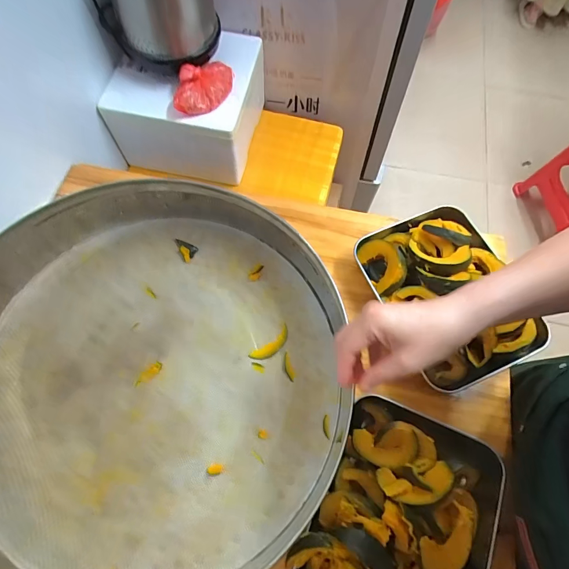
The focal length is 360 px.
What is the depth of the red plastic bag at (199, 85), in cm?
68.4
